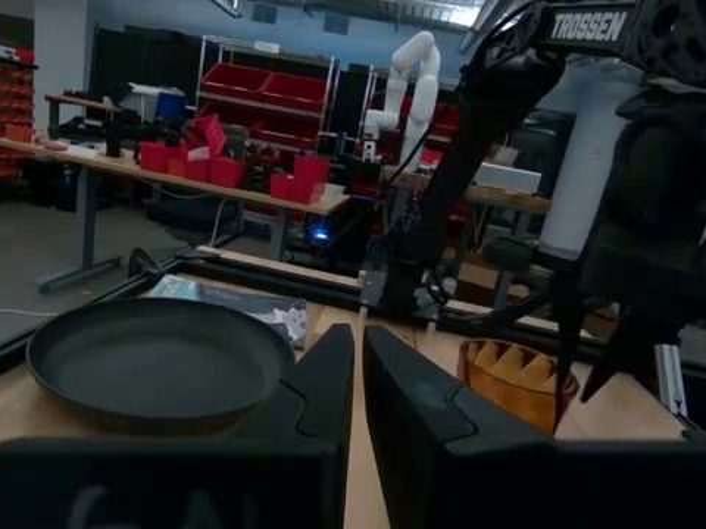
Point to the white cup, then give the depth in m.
Not in this picture.
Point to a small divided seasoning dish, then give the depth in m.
No small divided seasoning dish in this image.
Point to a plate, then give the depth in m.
[155, 360], 0.48 m
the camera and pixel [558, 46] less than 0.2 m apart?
No.
